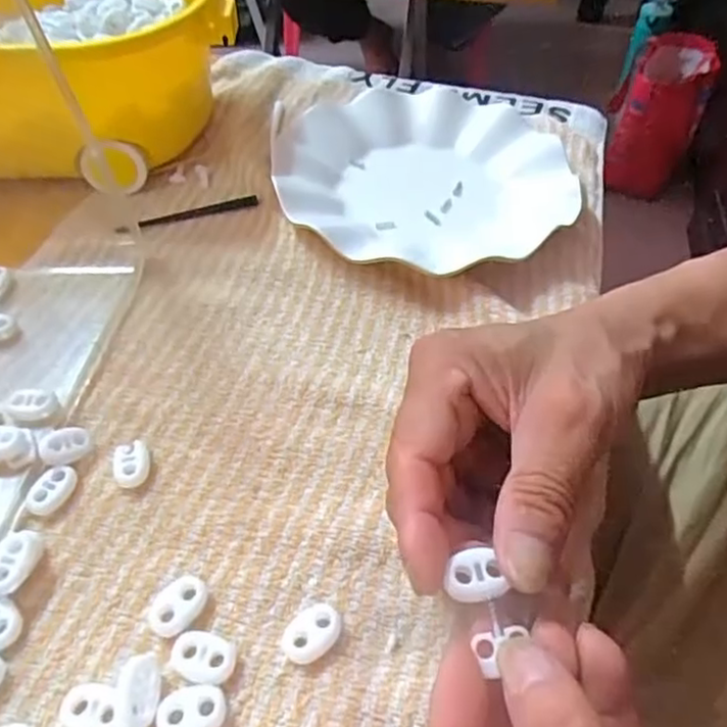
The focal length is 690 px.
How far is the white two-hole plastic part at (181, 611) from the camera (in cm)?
25.6
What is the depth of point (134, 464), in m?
0.294
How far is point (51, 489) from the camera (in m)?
0.285
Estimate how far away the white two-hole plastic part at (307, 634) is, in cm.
25.0
